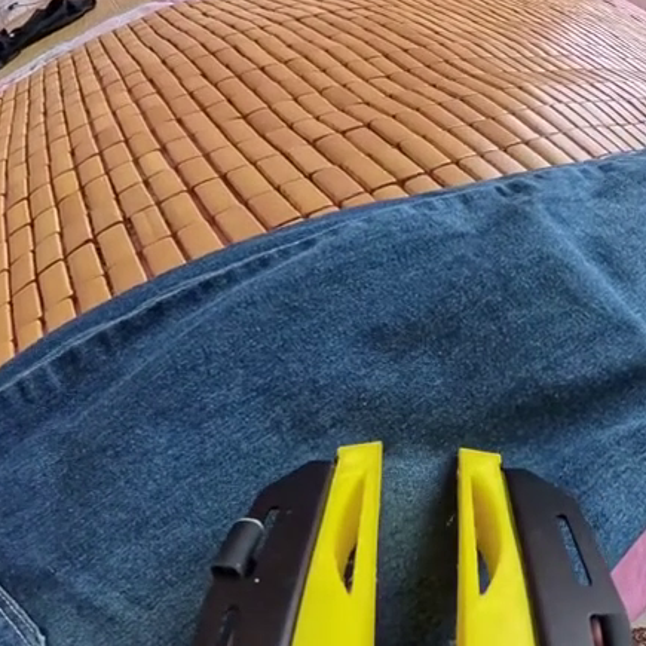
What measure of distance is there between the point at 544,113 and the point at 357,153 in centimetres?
19.4

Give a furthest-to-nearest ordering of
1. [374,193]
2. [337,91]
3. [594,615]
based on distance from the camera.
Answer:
[337,91] > [374,193] > [594,615]

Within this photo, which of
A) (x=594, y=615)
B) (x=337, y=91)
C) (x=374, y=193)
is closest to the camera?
(x=594, y=615)

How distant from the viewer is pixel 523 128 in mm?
335

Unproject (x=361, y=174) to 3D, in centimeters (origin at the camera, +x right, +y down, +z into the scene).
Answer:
(2.4, -10.8, 30.3)

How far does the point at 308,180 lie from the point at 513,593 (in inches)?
11.40

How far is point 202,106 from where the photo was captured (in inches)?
15.37

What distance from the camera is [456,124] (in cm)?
33.9

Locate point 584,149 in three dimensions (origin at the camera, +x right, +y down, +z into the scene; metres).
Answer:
(0.216, -0.170, 0.318)

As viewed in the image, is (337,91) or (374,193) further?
(337,91)

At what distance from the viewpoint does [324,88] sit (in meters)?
0.393

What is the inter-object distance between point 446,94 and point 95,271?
1.092ft

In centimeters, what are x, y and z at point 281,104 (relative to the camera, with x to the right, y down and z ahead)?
(-4.6, -20.3, 37.8)

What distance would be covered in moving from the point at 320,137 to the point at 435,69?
18.2 cm

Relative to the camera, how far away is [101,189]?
12.90 inches

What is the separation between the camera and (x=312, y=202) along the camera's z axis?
286mm

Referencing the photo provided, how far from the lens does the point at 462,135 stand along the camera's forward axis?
32.8 cm

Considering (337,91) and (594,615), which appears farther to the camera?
(337,91)

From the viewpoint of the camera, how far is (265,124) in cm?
36.1

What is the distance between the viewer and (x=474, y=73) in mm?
403

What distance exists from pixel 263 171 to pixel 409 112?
141 millimetres

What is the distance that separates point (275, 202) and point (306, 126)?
10.6 centimetres

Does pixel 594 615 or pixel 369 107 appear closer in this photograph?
pixel 594 615
